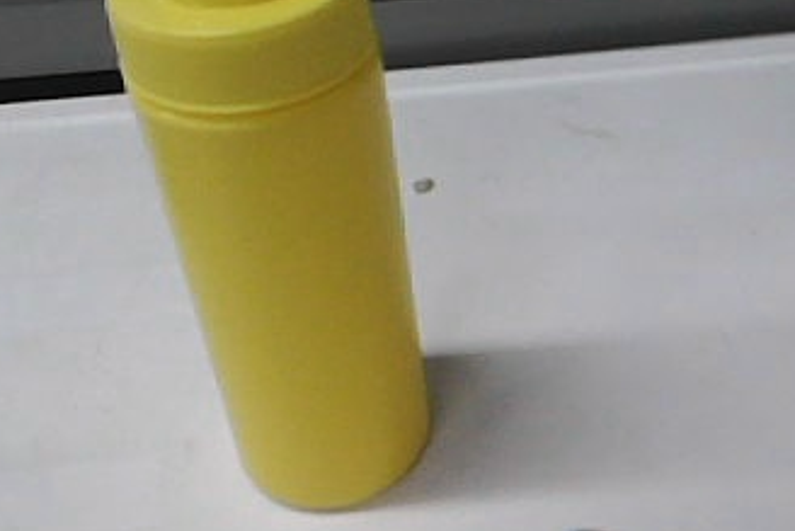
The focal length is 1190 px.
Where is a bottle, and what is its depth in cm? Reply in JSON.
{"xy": [241, 23], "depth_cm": 26.0}
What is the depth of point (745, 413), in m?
0.381
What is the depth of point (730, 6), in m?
0.545
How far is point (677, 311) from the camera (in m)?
0.419
